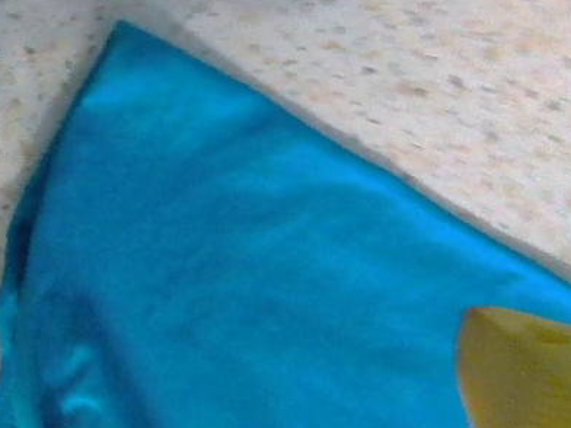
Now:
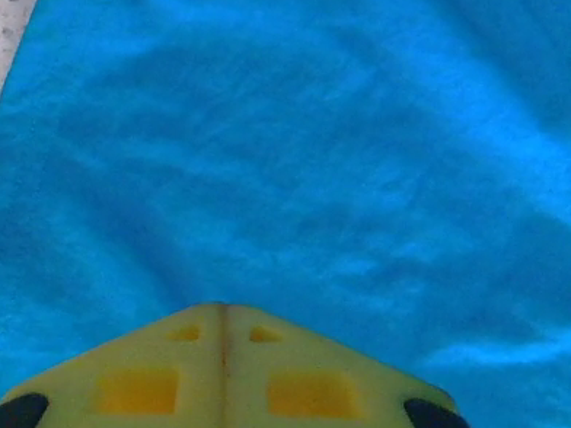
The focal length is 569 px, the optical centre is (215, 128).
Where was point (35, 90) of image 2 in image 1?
out of view
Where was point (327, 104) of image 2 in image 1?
out of view
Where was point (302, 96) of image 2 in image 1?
out of view
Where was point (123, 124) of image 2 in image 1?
out of view
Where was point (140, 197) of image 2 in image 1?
out of view
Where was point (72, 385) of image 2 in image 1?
on the gripper
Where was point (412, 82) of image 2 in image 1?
out of view
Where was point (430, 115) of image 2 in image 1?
out of view
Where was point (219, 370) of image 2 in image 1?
on the gripper
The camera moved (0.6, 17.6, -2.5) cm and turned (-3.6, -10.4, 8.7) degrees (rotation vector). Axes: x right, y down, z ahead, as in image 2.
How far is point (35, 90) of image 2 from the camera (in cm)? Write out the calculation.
Match in image 1: out of view, so can't triangulate
Estimated depth ≈ 17.6 cm
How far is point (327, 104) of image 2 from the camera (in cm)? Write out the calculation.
Match in image 1: out of view, so can't triangulate
Estimated depth ≈ 18.6 cm
